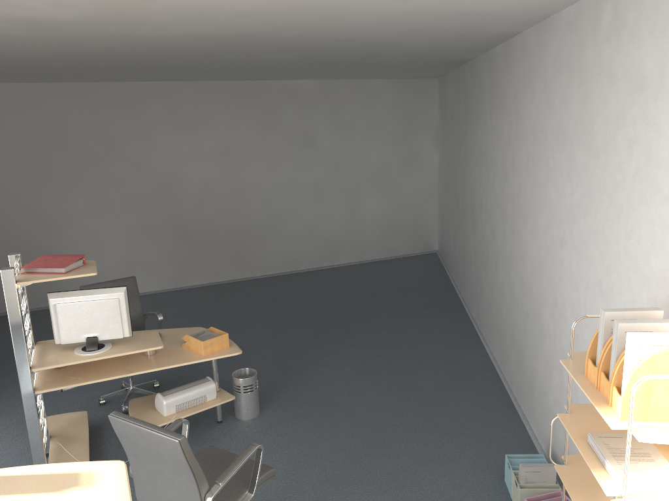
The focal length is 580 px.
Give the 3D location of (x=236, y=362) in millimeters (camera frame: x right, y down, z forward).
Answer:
(-1007, 1148, 5936)

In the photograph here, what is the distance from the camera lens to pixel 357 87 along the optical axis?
9.18m

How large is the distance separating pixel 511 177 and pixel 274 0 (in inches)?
108

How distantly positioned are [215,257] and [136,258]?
44.8 inches

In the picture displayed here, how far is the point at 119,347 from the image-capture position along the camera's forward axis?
13.3 feet

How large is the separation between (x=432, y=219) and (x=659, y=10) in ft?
25.9

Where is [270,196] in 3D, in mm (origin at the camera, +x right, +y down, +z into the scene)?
(-984, -842, 8946)

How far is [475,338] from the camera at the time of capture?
631 centimetres

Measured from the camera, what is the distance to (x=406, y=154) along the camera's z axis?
976 centimetres

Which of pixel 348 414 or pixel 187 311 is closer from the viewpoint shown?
pixel 348 414

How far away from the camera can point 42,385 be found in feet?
12.7

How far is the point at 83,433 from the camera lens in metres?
4.40

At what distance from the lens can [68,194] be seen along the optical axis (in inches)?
307

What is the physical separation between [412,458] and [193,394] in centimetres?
170

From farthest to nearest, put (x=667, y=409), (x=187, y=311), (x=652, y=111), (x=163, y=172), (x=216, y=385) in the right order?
(x=163, y=172) → (x=187, y=311) → (x=216, y=385) → (x=652, y=111) → (x=667, y=409)

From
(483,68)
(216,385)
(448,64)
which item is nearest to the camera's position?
(216,385)

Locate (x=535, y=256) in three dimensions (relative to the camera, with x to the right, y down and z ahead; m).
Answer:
(1.47, 0.05, 4.23)

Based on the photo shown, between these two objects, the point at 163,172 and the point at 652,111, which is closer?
the point at 652,111

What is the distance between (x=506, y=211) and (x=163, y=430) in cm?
356

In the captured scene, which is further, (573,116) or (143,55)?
(143,55)

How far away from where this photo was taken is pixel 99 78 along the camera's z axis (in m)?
7.16

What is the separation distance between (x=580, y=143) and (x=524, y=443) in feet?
7.45

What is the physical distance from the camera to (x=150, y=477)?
113 inches
